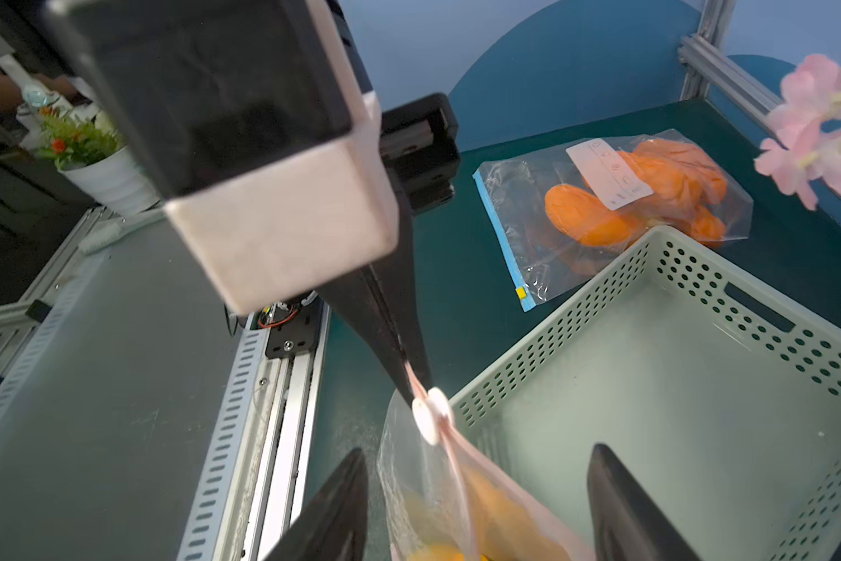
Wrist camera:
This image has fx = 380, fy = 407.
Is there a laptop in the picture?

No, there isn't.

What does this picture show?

A robot gripper holds the top of a clear bag with yellow-orange contents beside an empty pale basket, with another bag of orange items lying on a dark green table.

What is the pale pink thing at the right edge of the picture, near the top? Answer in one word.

Flower

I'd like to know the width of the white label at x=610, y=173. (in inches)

approximately 2.4 inches

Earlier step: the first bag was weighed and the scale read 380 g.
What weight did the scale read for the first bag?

The scale read 380 g for the first bag.

